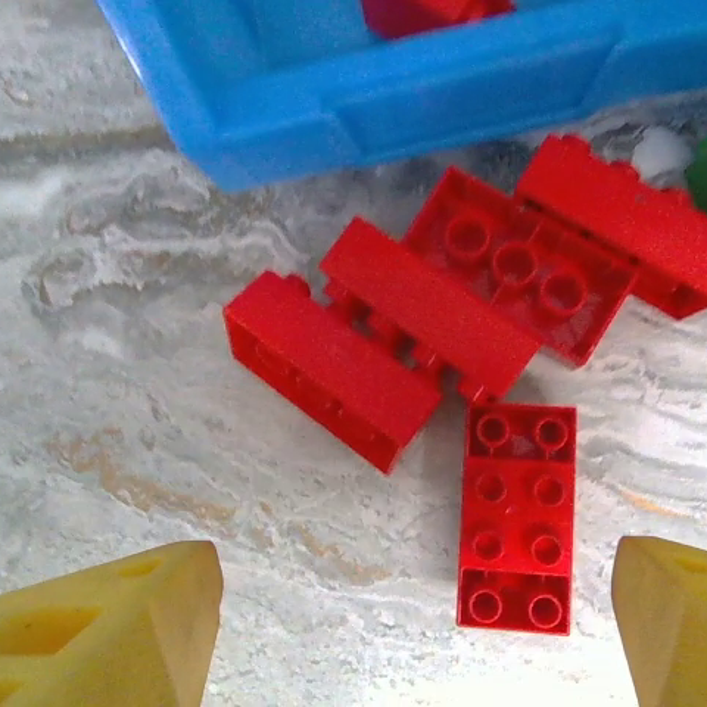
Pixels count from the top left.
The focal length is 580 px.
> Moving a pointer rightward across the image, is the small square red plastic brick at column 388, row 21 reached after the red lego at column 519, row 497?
No
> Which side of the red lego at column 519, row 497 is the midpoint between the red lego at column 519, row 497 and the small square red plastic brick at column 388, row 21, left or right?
Left
